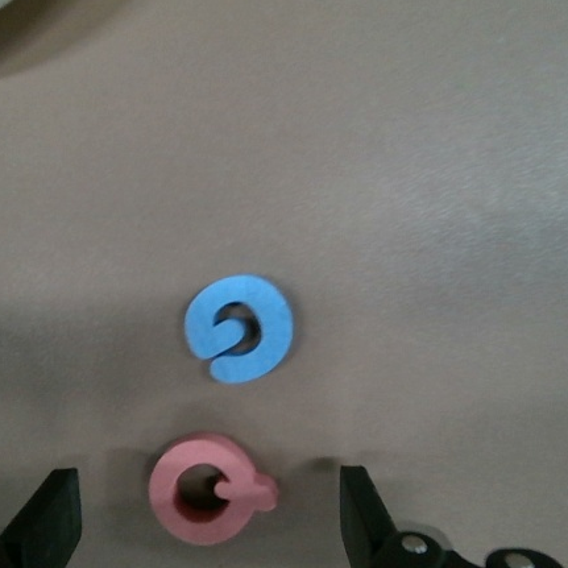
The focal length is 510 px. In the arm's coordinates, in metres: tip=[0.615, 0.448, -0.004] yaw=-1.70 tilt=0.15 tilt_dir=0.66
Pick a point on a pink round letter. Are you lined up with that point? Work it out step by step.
Pink round letter: at (191, 509)
Spot straight below the gripper: (209, 481)
Gap right in the picture ≈ -0.005 m
Gap up in the picture ≈ -0.009 m
Picture right, in the arm's axes = (cos(yaw), sin(yaw)) = (cos(-1.70), sin(-1.70)) = (-0.129, -0.992)
Picture up, in the arm's axes = (-sin(yaw), cos(yaw)) = (0.992, -0.129)
Move = gap right * picture right + gap up * picture up = -0.005 * (-0.129, -0.992) + (-0.009) * (0.992, -0.129) = (-0.008, 0.006) m
New position = tip + move = (0.615, 0.448) + (-0.008, 0.006) = (0.607, 0.454) m
Length of the move = sqrt((-0.008)^2 + 0.006^2) = 0.010 m
Lined up (within 0.02 m)? 0.010 < 0.02, so yes
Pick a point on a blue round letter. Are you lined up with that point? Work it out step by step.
Blue round letter: at (237, 328)
Spot straight below the gripper: (209, 481)
Gap right in the picture ≈ 0.012 m
Gap up in the picture ≈ 0.050 m
Picture right, in the arm's axes = (cos(yaw), sin(yaw)) = (cos(-1.70), sin(-1.70)) = (-0.129, -0.992)
Picture up, in the arm's axes = (-sin(yaw), cos(yaw)) = (0.992, -0.129)
Move = gap right * picture right + gap up * picture up = 0.012 * (-0.129, -0.992) + 0.050 * (0.992, -0.129) = (0.048, -0.018) m
New position = tip + move = (0.615, 0.448) + (0.048, -0.018) = (0.663, 0.430) m
Length of the move = sqrt(0.048^2 + (-0.018)^2) = 0.051 m
Lined up (within 0.02 m)? 0.051 >= 0.02, so no
